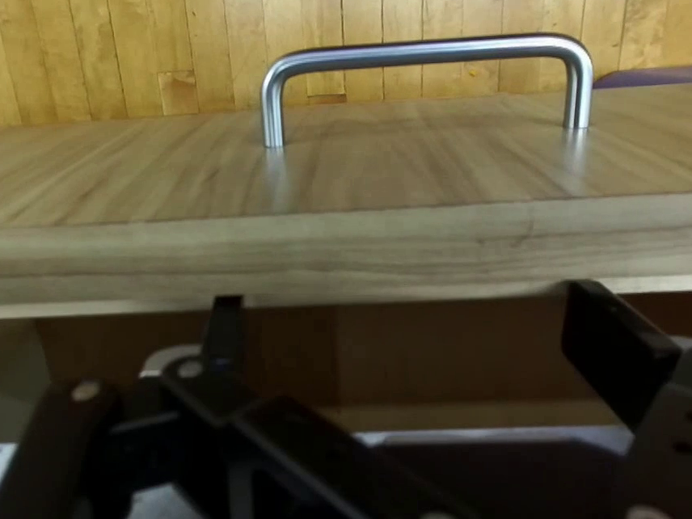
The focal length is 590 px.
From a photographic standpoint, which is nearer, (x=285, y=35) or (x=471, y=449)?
(x=471, y=449)

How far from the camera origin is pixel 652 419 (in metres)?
0.098

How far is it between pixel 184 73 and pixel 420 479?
880mm

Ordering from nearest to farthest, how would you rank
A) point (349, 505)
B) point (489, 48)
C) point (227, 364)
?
point (349, 505), point (227, 364), point (489, 48)

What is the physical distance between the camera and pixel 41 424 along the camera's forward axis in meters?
0.096

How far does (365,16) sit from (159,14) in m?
0.299

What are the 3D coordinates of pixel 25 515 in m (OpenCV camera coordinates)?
(-0.044, 0.035, 0.078)

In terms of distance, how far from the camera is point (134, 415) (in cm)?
10.9

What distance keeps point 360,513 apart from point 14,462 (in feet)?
0.178

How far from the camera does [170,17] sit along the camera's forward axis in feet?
2.745

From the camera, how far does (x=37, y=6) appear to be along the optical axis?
2.684ft

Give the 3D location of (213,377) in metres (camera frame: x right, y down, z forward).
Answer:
(-0.026, 0.023, 0.112)

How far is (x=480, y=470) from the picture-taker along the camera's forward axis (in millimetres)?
94

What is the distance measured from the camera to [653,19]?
89.1 cm

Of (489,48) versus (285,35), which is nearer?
(489,48)

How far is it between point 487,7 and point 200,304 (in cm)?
84.8

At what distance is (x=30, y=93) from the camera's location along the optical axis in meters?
0.859
